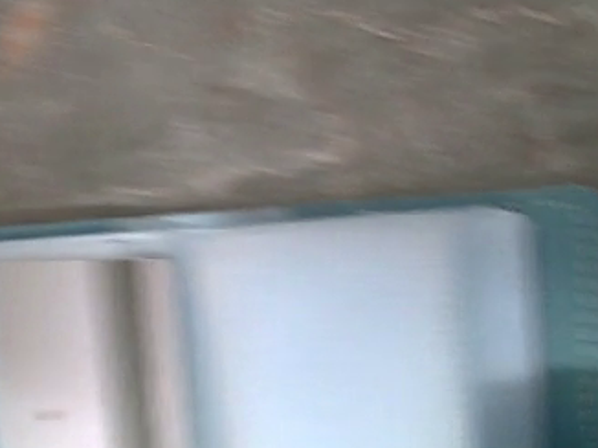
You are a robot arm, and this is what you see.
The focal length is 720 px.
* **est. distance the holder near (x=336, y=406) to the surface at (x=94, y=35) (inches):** 3.9
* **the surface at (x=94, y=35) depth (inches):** 6.5
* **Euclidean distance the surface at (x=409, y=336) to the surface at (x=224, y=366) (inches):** 1.6
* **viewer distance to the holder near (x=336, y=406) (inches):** 5.7
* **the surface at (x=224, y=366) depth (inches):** 6.0
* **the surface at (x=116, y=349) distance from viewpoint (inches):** 6.3
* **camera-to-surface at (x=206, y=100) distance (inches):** 6.2
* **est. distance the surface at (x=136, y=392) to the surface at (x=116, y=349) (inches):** 0.4
